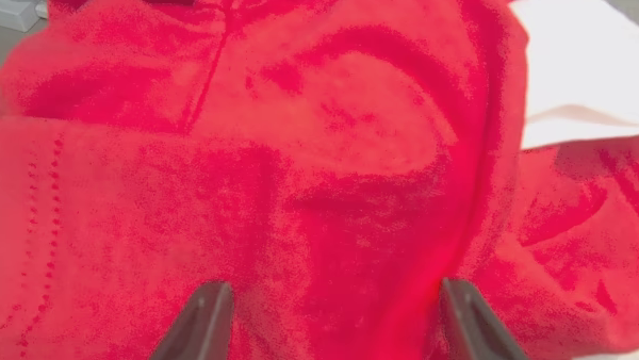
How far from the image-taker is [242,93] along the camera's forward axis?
4.88 inches

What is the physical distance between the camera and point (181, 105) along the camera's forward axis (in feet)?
0.406

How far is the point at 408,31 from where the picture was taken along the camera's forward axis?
0.395ft

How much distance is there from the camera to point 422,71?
12.0cm

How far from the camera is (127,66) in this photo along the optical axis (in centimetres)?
12.7

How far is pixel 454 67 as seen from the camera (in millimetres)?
118

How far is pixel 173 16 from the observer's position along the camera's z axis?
138mm
